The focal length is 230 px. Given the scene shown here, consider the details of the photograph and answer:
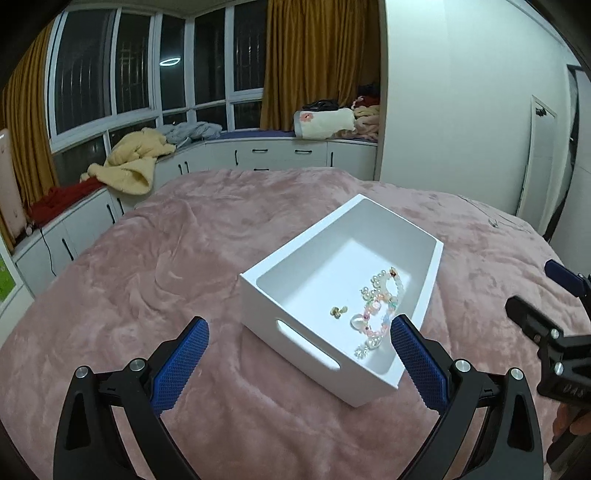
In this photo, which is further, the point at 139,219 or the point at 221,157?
the point at 221,157

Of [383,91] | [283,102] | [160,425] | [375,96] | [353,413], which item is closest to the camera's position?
[160,425]

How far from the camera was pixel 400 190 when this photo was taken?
2.579 ft

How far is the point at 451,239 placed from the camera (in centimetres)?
52.4

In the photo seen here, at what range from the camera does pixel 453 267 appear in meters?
0.434

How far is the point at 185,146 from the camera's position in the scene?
1582 millimetres

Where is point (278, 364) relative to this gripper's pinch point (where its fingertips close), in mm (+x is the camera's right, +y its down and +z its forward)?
(-23, 100, 125)

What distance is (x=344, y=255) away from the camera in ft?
1.400

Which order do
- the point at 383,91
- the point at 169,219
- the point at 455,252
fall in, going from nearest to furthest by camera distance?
the point at 455,252
the point at 169,219
the point at 383,91

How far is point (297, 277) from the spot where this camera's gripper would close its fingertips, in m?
0.192

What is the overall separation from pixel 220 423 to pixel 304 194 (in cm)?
53.3

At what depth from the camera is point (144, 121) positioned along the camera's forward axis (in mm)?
1533

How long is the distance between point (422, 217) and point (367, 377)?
0.571 metres

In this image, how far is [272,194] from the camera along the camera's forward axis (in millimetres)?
658

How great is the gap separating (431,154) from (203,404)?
152.0 centimetres

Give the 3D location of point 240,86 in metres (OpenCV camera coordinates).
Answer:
(-0.605, -1.781, 1.864)

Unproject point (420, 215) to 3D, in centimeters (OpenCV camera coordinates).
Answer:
(37.1, -11.8, 60.8)

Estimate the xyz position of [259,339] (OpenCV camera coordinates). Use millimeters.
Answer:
(-49, 110, 280)

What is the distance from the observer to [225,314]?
0.339 m

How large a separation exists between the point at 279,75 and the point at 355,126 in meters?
0.967

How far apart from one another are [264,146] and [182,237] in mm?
1386

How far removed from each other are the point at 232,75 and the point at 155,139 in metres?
1.270

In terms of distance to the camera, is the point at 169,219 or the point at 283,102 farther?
the point at 283,102

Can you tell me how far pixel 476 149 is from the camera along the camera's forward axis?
3.300 feet

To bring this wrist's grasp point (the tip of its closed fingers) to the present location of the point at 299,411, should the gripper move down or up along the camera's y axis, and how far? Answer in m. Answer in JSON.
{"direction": "down", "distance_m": 0.143}

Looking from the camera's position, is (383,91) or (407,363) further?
(383,91)

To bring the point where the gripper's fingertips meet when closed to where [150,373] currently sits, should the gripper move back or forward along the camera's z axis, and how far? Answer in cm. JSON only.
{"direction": "back", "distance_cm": 6.8}
